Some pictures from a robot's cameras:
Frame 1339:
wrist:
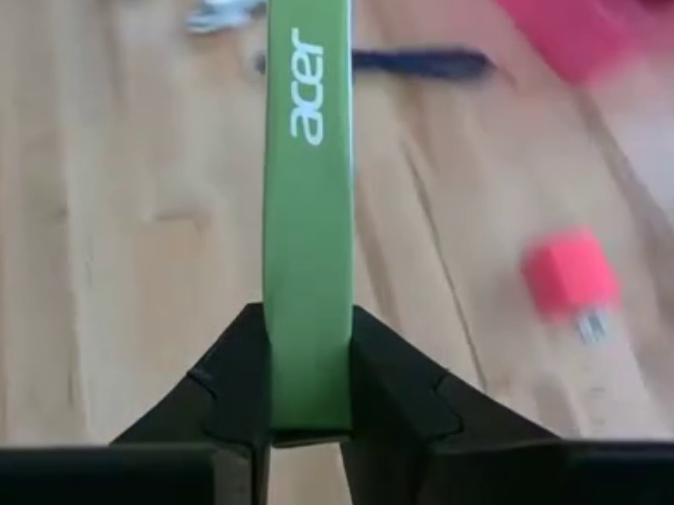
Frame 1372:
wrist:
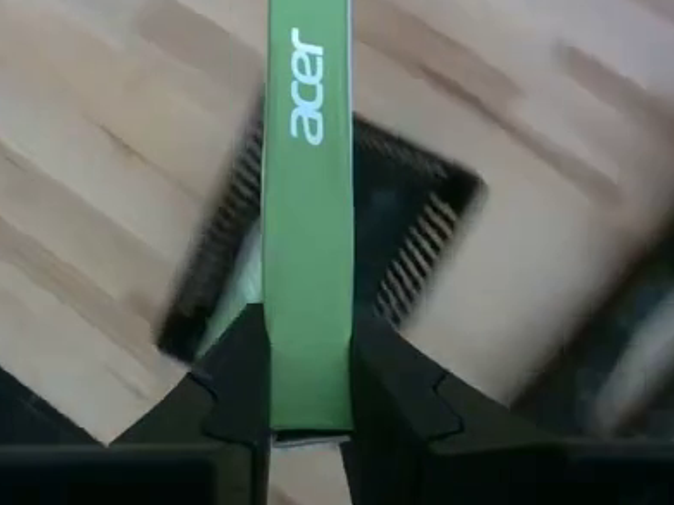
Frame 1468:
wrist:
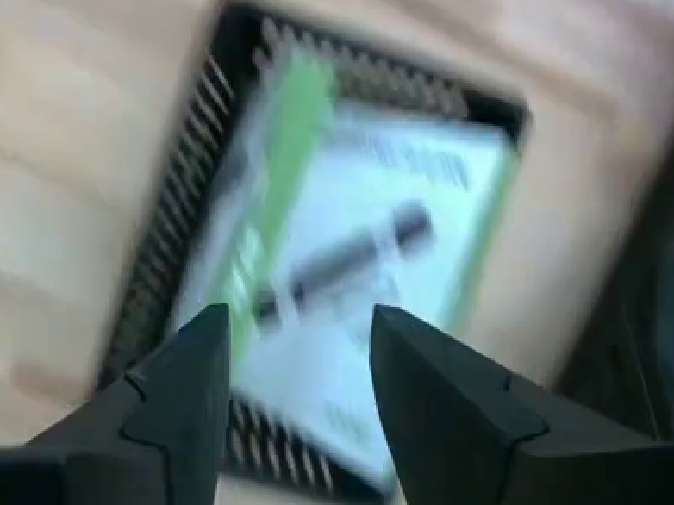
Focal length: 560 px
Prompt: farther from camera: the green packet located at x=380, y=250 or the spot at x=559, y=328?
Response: the spot at x=559, y=328

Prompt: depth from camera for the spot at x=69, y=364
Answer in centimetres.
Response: ~22.5 cm

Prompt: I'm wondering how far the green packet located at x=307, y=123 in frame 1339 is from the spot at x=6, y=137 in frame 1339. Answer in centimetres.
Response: ~33.9 cm

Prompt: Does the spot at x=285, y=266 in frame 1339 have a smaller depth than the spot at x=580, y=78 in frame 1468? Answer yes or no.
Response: yes

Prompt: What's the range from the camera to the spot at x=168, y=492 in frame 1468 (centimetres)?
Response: ~5.9 cm

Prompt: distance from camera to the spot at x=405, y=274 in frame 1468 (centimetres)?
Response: ~18.9 cm

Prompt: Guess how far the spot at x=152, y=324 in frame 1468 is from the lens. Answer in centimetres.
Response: ~19.4 cm

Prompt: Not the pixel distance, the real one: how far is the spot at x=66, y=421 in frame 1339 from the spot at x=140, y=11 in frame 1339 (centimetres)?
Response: ~28.9 cm

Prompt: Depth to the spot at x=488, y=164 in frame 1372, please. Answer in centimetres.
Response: ~31.6 cm

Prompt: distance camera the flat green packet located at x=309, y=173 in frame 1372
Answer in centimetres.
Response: ~9.9 cm

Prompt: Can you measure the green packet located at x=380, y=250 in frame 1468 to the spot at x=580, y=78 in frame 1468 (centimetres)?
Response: ~14.2 cm

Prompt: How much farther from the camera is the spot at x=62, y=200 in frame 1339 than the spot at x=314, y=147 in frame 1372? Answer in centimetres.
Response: 24.2 cm

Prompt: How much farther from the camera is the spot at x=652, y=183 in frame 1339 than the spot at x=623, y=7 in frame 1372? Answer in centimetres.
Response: 8.3 cm

